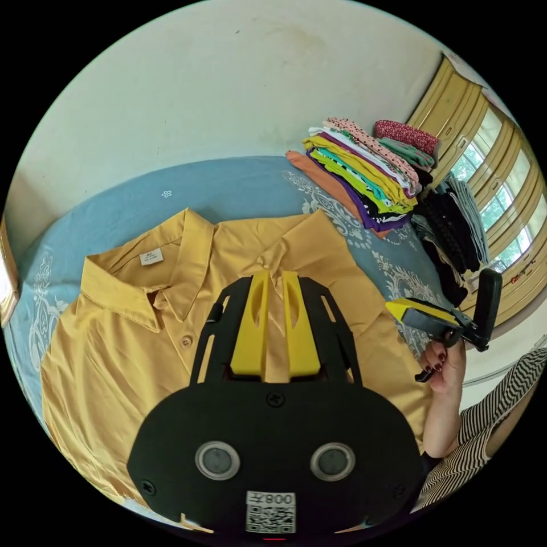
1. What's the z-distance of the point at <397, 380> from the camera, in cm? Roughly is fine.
29cm
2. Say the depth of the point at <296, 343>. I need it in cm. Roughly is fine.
7cm
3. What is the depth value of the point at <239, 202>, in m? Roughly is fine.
0.43m
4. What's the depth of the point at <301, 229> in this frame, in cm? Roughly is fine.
42cm
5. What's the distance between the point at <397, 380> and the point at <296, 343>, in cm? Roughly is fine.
45cm
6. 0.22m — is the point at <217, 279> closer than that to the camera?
Nope
